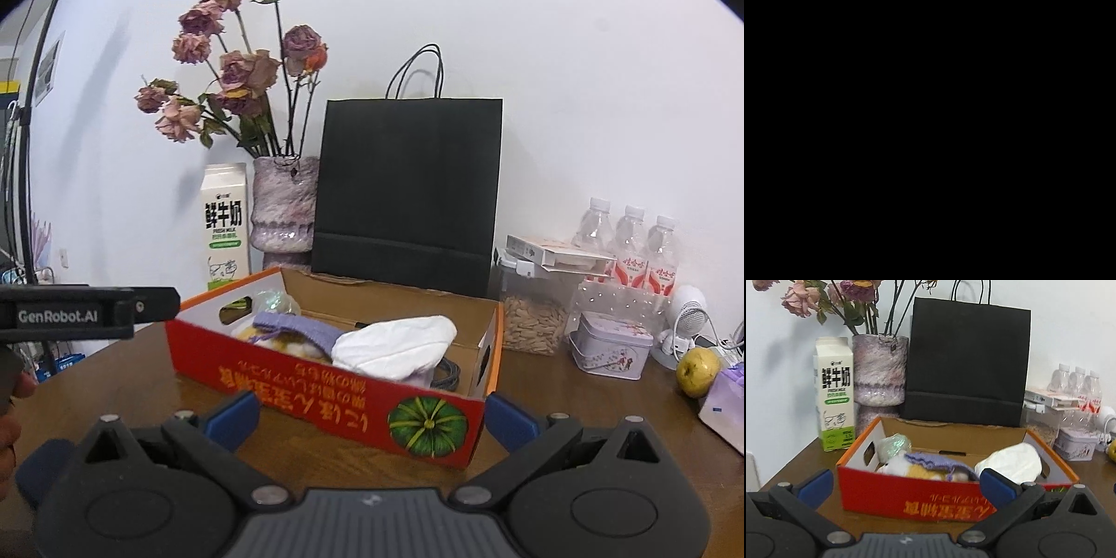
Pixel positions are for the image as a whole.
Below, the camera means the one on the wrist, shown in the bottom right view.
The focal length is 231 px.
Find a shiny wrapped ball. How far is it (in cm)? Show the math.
Pixel: (894, 447)
Endpoints: (877, 454), (908, 439)
Apparent span = √((908 − 877)² + (454 − 439)²) = 34 px
True span ≈ 6.1 cm
Distance = focal length × true span ÷ apparent span = 231 × 6.1 ÷ 34 = 41.4 cm
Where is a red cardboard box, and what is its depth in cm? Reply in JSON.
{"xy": [917, 501], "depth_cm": 26.8}
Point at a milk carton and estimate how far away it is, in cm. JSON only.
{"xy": [834, 396], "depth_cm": 44.3}
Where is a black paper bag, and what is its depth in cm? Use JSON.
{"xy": [966, 362], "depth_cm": 45.3}
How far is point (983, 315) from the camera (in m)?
0.425
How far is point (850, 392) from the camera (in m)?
0.459
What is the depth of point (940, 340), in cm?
45.0
